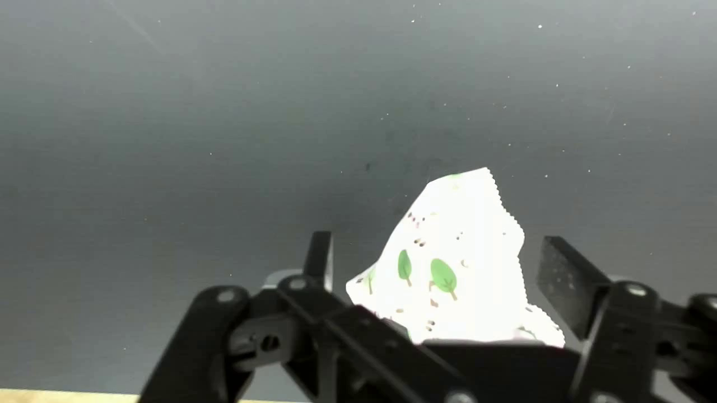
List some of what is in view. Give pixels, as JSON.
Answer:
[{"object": "cloth", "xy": [454, 263]}]

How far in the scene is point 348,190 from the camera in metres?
0.45

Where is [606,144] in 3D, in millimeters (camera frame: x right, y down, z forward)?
(261, -62, 437)

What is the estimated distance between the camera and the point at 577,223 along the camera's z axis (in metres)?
0.47

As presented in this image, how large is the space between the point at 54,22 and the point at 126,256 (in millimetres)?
250

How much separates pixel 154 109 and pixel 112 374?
36.3cm

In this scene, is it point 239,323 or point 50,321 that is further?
point 50,321

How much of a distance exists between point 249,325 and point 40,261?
0.50 metres

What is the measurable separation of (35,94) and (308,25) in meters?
0.28

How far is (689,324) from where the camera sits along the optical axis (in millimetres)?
111

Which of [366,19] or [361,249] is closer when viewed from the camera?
[366,19]

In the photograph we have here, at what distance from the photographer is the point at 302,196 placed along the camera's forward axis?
0.45 meters

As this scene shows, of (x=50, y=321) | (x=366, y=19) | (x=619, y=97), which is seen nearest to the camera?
(x=366, y=19)

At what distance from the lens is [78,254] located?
0.47 meters

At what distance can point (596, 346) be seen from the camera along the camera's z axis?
0.286ft

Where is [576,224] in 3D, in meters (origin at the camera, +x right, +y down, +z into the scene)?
(0.247, 0.024, 0.471)

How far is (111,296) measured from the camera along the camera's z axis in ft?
1.63

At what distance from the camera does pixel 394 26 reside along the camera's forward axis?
1.281 ft
